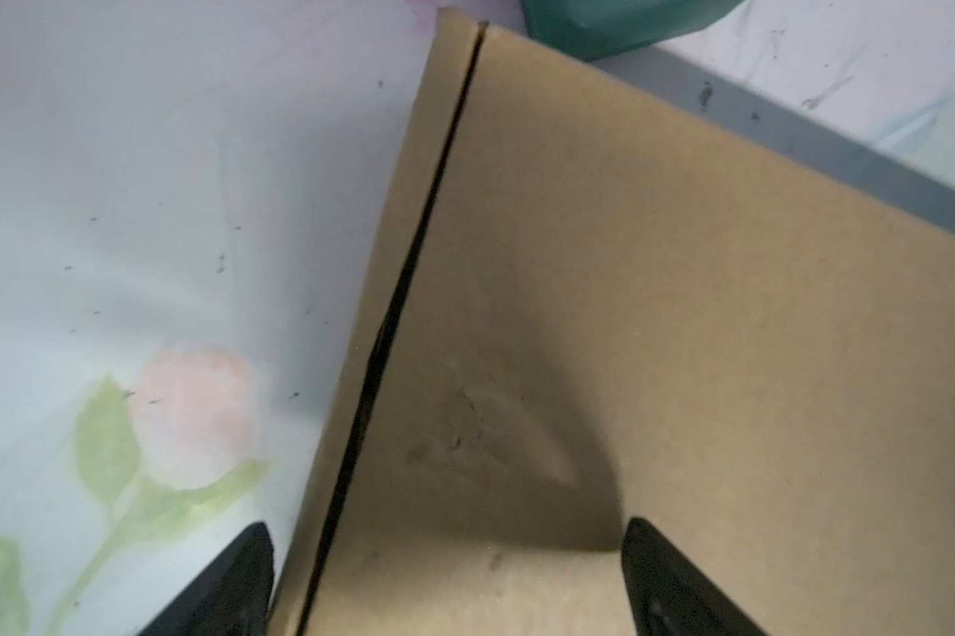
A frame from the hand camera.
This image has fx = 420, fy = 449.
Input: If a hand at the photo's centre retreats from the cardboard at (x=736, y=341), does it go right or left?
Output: Left.
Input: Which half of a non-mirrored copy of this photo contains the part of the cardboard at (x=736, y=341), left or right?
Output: Right.
